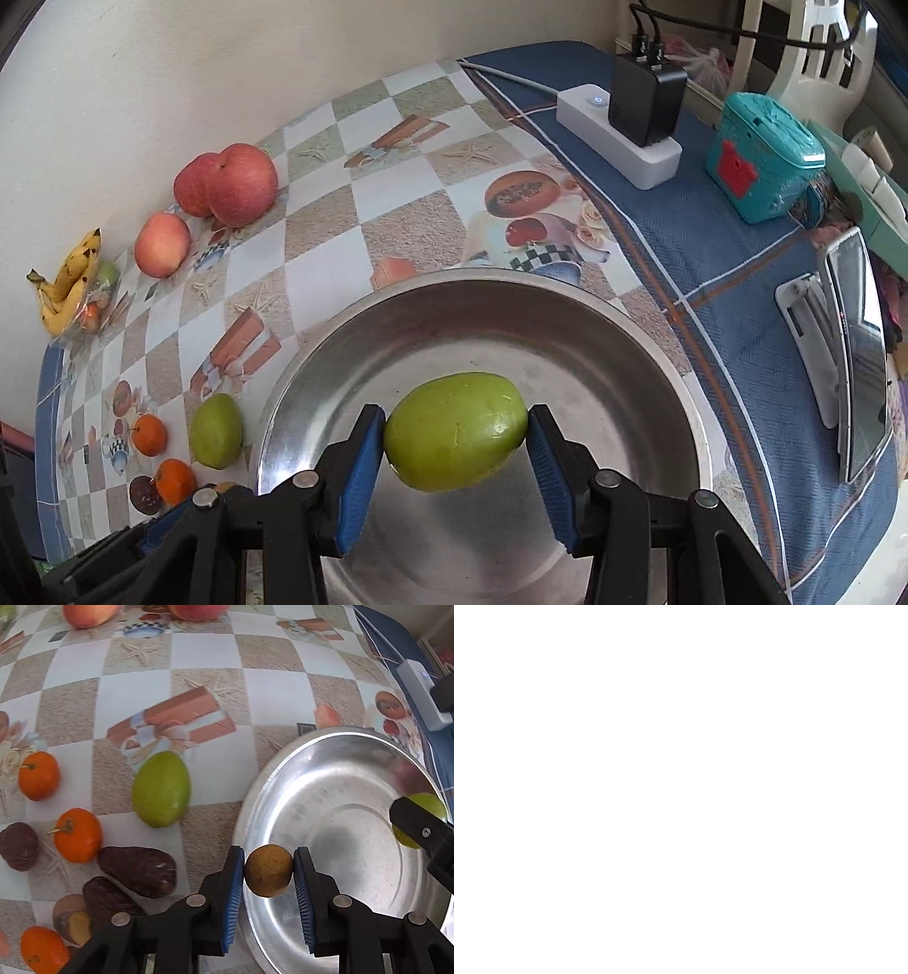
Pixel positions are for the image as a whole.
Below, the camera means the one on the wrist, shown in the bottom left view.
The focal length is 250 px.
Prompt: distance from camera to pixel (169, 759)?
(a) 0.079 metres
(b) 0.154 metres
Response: (b) 0.154 metres

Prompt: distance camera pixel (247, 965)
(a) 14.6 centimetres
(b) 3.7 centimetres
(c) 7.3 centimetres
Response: (a) 14.6 centimetres

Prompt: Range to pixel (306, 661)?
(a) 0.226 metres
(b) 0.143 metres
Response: (a) 0.226 metres

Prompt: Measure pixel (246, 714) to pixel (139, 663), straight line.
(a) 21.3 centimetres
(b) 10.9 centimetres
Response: (b) 10.9 centimetres

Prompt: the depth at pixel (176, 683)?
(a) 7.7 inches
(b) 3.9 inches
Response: (a) 7.7 inches

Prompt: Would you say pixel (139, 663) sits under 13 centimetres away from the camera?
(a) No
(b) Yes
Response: (a) No

